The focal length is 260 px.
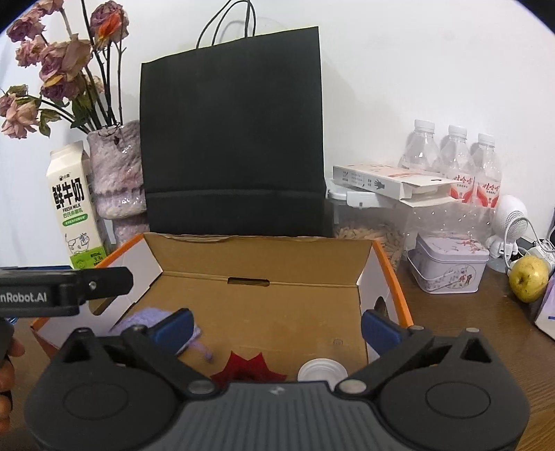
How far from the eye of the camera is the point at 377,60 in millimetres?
296

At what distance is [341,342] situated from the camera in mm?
246

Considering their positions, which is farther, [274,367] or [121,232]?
[121,232]

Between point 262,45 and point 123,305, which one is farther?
point 123,305

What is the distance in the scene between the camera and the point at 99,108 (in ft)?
0.909

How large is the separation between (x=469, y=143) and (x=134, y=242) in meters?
0.553

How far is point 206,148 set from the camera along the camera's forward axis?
11.65 inches

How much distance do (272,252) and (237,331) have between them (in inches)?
4.26

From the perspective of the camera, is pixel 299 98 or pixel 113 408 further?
pixel 299 98

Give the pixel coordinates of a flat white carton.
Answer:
(388, 182)

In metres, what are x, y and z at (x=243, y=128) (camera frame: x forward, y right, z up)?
(0.277, -0.041, 0.143)

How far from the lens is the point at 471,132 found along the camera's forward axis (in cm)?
31.0

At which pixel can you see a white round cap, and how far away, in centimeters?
[322, 371], 19.5 centimeters

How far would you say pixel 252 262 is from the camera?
1.106 ft

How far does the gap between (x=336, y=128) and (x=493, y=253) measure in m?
0.357

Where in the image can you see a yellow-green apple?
(528, 277)

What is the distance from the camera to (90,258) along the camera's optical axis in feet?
1.187

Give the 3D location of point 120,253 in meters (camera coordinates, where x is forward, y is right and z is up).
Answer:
(0.296, -0.210, -0.004)

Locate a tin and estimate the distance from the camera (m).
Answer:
(447, 267), 0.283 m

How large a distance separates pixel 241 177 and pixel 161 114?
0.145 m

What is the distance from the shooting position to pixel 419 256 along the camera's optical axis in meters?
0.322
